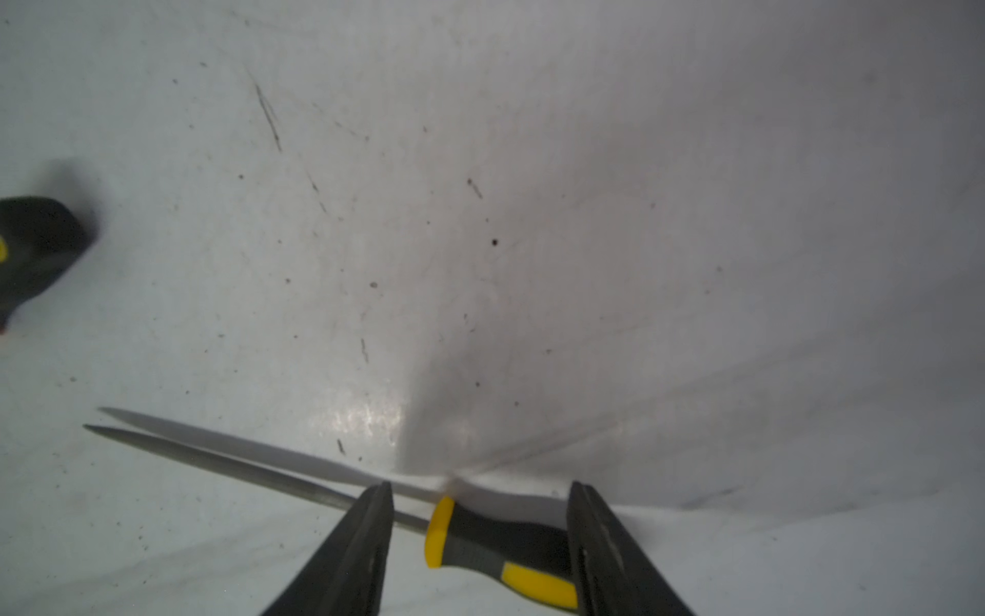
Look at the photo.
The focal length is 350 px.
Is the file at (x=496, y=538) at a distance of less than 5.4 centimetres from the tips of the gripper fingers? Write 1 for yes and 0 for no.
1
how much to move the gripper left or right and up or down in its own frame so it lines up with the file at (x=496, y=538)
right by 0.4 centimetres; down by 2.7 centimetres
